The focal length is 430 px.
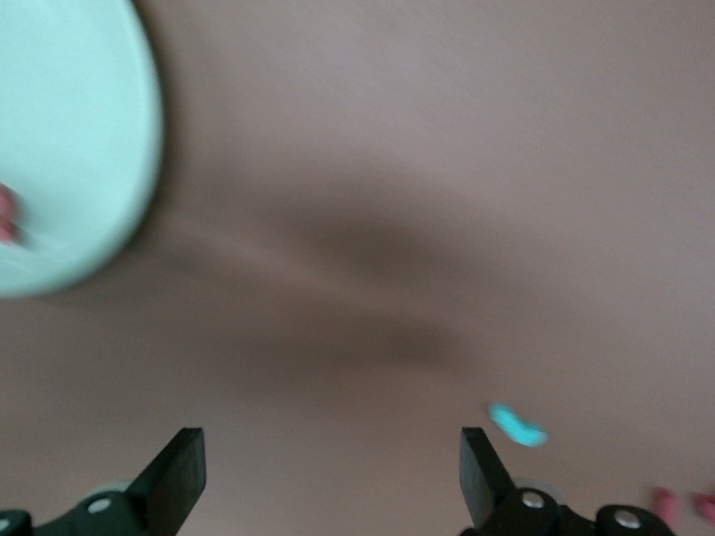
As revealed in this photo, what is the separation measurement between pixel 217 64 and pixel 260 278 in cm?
11.3

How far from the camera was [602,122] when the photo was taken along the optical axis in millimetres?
215

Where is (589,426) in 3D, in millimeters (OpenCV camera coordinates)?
(144, 96, 270)

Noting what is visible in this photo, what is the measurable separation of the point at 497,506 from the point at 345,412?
0.173m

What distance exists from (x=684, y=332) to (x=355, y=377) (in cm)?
19.4

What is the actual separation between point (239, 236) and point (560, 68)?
0.605ft

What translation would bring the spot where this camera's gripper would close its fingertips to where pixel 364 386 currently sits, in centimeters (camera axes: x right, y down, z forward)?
(1.3, 0.8, 10.2)

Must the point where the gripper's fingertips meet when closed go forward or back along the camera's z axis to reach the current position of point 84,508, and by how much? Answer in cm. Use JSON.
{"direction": "back", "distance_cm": 6.3}

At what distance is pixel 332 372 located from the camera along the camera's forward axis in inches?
10.39

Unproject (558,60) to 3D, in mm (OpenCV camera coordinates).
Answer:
(95, -103, 208)

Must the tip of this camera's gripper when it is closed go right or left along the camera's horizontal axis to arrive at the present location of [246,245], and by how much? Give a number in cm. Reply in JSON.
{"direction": "left", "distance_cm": 5.3}

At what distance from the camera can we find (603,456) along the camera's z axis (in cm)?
27.7

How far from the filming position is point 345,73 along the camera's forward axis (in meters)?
0.212

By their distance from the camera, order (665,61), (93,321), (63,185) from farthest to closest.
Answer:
(93,321) > (63,185) > (665,61)

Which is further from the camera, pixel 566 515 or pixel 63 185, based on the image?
pixel 63 185

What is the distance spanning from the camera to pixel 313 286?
24.7cm

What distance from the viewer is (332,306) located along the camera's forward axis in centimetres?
25.0

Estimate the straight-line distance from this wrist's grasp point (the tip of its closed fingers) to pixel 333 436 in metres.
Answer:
0.123

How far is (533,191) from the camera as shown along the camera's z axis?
22.7 cm

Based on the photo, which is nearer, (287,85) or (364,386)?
(287,85)

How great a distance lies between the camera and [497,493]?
11.3 cm

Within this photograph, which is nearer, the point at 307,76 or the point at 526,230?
the point at 307,76

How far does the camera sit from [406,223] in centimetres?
23.5

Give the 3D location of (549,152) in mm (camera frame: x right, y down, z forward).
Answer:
(96, -62, 221)

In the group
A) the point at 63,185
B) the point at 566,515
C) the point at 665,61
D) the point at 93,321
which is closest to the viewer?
the point at 566,515

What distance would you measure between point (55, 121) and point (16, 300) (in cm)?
11.2

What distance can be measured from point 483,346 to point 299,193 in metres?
0.138
